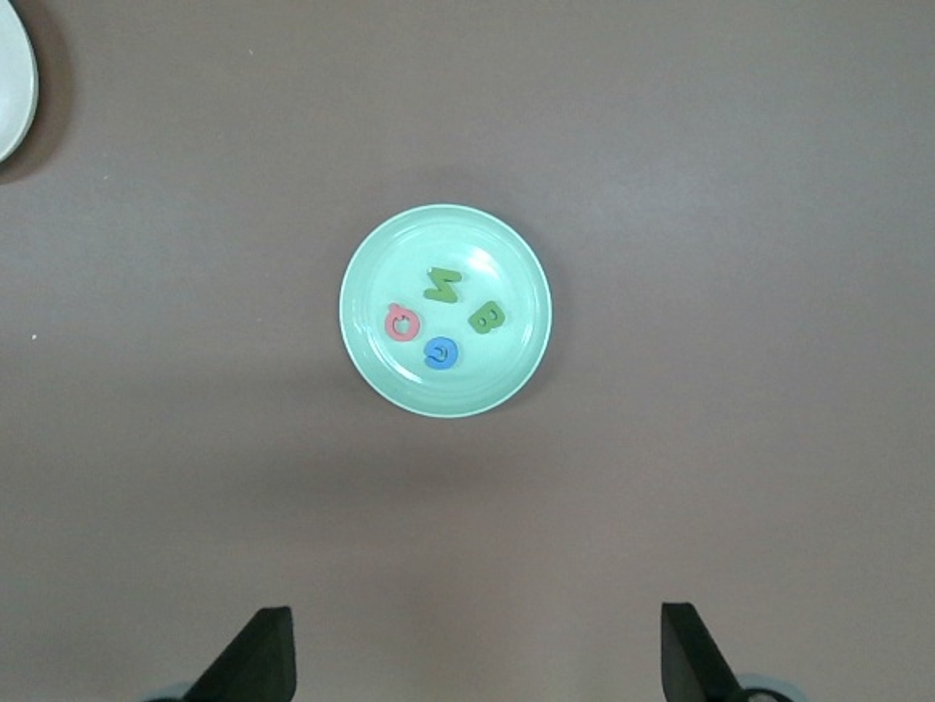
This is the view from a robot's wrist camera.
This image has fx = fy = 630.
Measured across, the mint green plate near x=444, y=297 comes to 7.8 inches.
